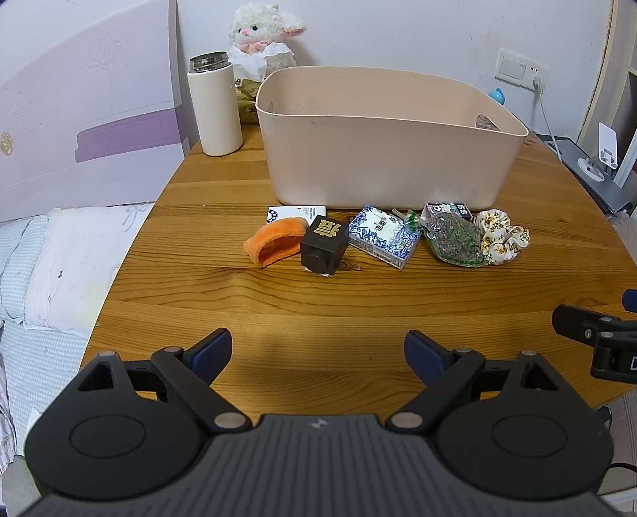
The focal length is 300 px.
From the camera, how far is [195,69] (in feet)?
1.035

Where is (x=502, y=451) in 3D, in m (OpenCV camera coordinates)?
(0.037, 0.039, 0.043)

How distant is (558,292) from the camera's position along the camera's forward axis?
9.97 inches

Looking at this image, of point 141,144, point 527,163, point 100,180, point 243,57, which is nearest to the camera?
point 527,163

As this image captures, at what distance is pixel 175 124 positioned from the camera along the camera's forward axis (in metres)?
0.598

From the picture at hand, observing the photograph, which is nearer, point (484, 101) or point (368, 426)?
point (368, 426)

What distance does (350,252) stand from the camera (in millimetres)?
290

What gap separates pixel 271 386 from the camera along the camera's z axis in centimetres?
20.5

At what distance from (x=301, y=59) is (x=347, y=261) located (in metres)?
0.564

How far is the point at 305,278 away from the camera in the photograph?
0.888ft

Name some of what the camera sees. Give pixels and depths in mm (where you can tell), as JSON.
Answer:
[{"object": "white thermos", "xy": [214, 106], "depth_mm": 356}, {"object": "white card", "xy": [296, 211]}, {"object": "beige bin", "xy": [383, 158], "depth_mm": 265}, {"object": "bed", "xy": [56, 256]}, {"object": "floral scrunchie", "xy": [502, 236], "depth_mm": 274}, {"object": "dark cube", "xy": [324, 245], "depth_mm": 253}]

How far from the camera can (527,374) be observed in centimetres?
7.6

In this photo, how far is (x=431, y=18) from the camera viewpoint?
0.487 metres

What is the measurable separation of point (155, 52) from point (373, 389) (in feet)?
2.454

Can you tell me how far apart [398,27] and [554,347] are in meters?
0.684

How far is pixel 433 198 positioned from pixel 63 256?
0.937m

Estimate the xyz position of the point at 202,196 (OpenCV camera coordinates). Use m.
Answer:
(-0.145, -0.078, 0.353)

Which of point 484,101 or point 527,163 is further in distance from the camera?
point 527,163
